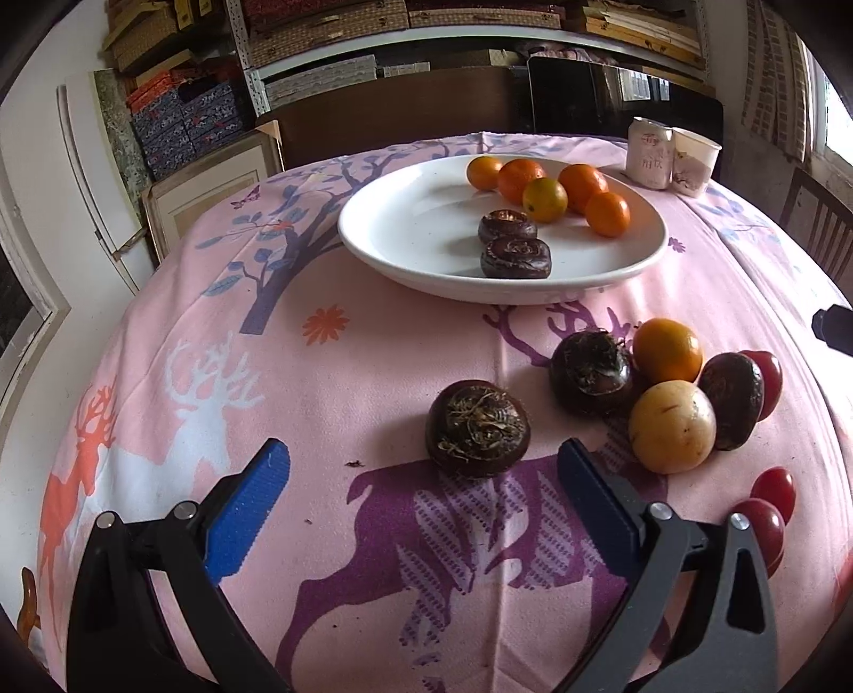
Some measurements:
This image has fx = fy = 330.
<question>What is the position of the loose dark chestnut in cm, measured from the camera along the axes x right, y down, z forward?</question>
<answer>(2.0, 2.8, 11.6)</answer>
